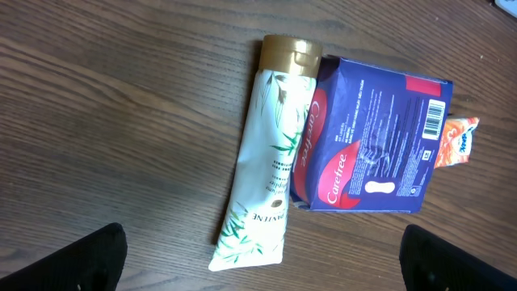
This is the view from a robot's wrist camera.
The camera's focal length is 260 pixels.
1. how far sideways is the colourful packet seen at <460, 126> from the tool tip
Right 20.2 cm.
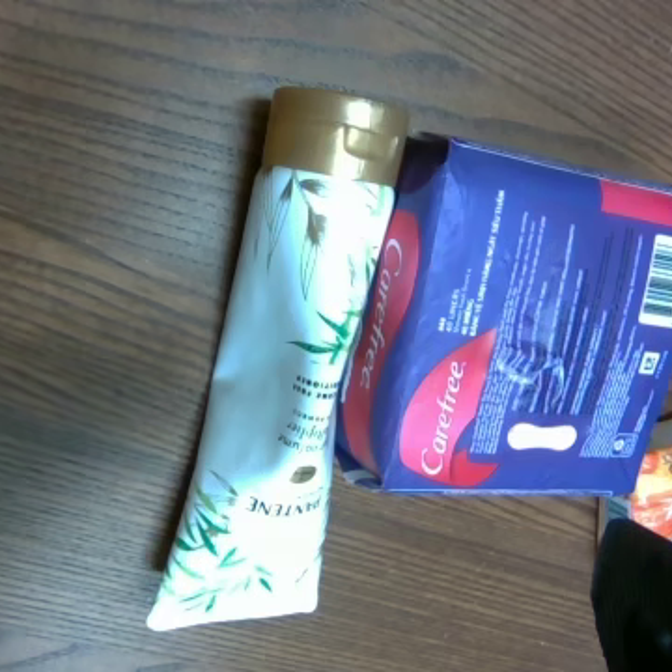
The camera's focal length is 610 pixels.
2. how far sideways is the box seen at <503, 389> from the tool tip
Right 8.2 cm.
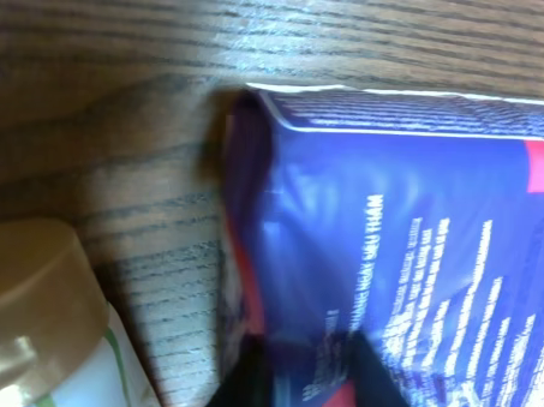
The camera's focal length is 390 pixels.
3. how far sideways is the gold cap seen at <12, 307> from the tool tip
Left 5.7 cm.
